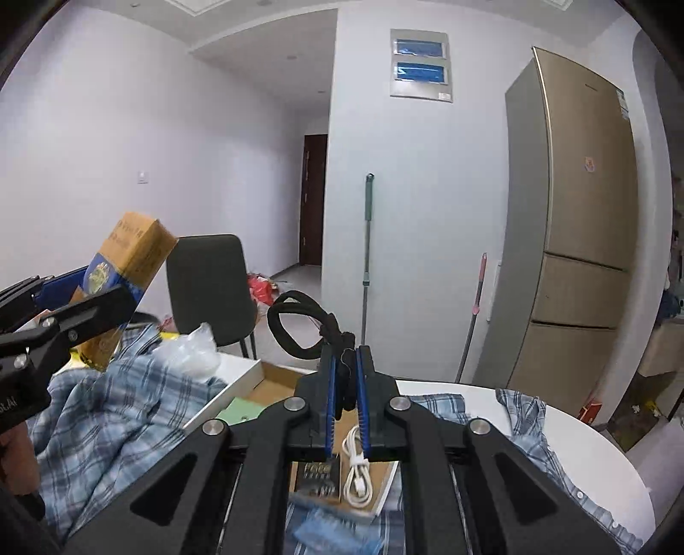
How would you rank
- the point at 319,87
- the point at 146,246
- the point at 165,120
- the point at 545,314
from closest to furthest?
1. the point at 146,246
2. the point at 545,314
3. the point at 165,120
4. the point at 319,87

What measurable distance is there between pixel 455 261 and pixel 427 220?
0.834 ft

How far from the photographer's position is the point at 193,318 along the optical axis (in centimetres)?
102.3

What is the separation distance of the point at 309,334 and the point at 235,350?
0.642 m

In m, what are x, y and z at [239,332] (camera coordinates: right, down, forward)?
(-0.484, 0.227, 1.176)

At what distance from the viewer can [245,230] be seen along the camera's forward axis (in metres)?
2.752

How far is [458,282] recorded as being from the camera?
1264 mm

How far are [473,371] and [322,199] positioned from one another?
132.30 inches

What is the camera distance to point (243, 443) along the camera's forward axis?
64 millimetres

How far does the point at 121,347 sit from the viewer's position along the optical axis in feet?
1.257

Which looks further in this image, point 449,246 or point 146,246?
point 449,246

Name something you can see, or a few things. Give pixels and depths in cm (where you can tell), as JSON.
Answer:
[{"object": "dark packet", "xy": [316, 474], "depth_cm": 23.1}, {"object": "blue plaid shirt", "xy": [111, 410]}, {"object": "round white table", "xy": [589, 444]}, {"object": "white cable", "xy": [357, 465]}, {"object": "fridge", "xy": [573, 238]}, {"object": "dark chair", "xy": [205, 286], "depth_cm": 99.7}]

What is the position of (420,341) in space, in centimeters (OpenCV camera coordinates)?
(44.6, 31.6, 140.0)

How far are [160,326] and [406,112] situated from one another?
137.0 centimetres

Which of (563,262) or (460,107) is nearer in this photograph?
(563,262)

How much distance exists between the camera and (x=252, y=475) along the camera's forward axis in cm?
4.8

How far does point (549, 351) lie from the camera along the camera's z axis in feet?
2.479

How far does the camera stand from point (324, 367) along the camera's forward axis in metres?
0.102
